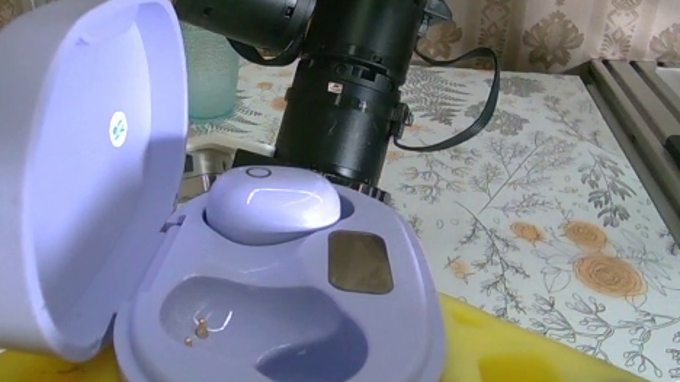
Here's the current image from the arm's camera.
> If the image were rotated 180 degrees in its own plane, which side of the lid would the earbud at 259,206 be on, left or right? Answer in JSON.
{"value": "left"}
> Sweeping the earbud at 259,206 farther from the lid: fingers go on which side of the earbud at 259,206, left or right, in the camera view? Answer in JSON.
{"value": "left"}
